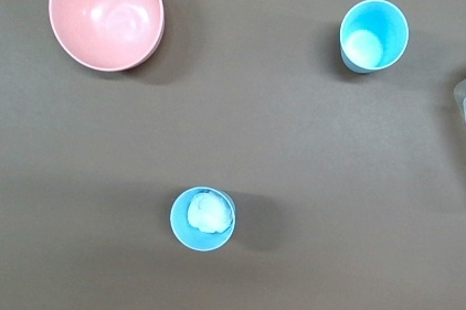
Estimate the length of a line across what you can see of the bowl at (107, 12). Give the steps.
True size ≈ 13.4 cm
Edge pixels: (49, 11), (163, 11)
Size in the image = 163 − 49 = 114 px
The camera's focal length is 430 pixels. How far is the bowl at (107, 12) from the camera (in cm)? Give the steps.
Distance = focal length × true size ÷ size in the image = 430 × 13.4 ÷ 114 = 50.5 cm
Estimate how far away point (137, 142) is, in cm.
57.1
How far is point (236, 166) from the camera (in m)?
0.58
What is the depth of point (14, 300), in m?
0.60
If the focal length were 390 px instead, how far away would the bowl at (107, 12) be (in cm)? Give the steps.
Distance = focal length × true size ÷ size in the image = 390 × 13.4 ÷ 114 = 45.8 cm
